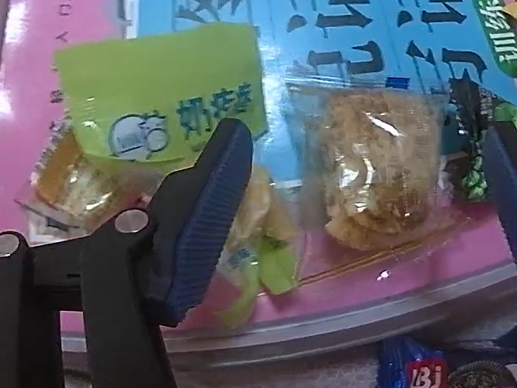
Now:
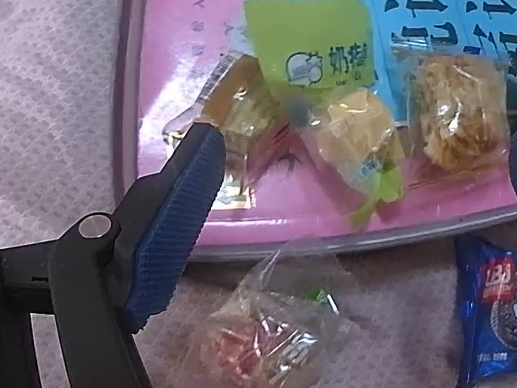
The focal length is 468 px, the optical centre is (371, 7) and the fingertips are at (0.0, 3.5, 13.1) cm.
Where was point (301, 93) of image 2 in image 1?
[137, 167]
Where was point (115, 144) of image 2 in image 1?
out of view
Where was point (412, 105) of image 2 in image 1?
[314, 161]
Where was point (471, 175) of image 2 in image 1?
[391, 256]
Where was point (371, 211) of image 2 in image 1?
[250, 305]
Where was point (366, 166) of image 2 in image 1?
[236, 254]
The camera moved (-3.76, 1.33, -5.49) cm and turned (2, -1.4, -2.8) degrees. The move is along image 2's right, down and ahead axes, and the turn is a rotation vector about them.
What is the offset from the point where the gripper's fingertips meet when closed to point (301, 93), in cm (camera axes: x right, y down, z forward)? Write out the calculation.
Match in image 1: (137, 167)
Lens distortion: too large to triangulate
Estimated depth ≈ 16.4 cm
Right of the camera = (x - centre x) * depth / focal length = (301 - 371) * 16.4 / 468 = -2.5 cm
Down from the camera = (y - centre y) * depth / focal length = (93 - 7) * 16.4 / 468 = 3.0 cm
Offset = (right, down, depth) - fingertips = (-2.5, 3.0, 16.4) - (0.0, 3.5, 13.1) = (-2.5, -0.5, 3.3) cm
Between the fingers? no
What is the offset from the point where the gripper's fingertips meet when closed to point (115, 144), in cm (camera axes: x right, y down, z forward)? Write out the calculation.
Match in image 1: out of view, so can't triangulate
Estimated depth ≈ 14.1 cm
Right of the camera ≈ -9.0 cm
Down from the camera ≈ 4.8 cm
Offset = (right, down, depth) - fingertips = (-9.0, 4.8, 14.1) - (0.0, 3.5, 13.1) = (-9.0, 1.3, 1.0) cm
Between the fingers? no
